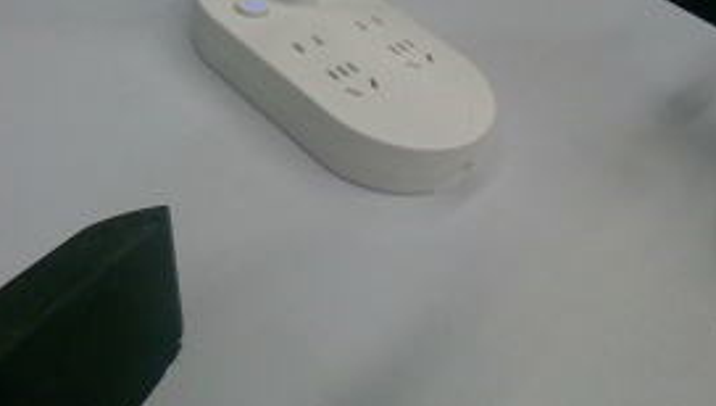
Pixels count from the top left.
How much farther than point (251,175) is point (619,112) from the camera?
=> 0.102 m, approximately.
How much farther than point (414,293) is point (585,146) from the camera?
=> 0.093 m, approximately.
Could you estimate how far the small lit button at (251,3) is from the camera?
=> It's 0.288 m away.
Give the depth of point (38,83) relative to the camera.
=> 0.267 m.
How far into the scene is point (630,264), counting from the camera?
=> Its depth is about 0.270 m.
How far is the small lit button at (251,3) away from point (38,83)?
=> My estimate is 0.103 m.
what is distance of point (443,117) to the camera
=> Approximately 0.264 m.
